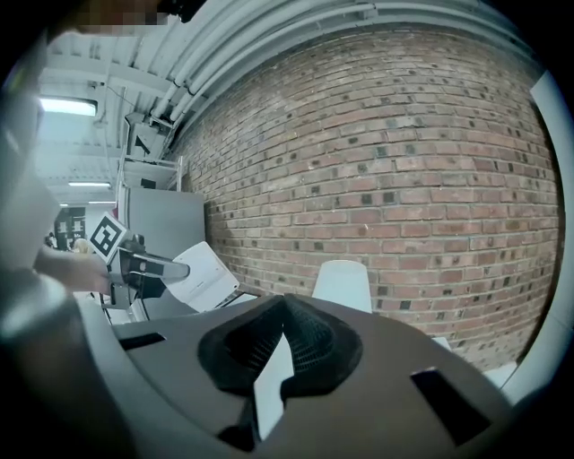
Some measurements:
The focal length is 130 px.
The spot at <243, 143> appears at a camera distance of 760 millimetres.
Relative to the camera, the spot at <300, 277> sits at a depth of 613 millimetres.
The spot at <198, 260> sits 236 millimetres from the camera.
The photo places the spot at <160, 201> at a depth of 651 millimetres.
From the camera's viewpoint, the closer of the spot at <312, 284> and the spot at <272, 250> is the spot at <312, 284>.
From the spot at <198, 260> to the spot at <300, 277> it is 478 millimetres.
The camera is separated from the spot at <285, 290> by 659 millimetres.
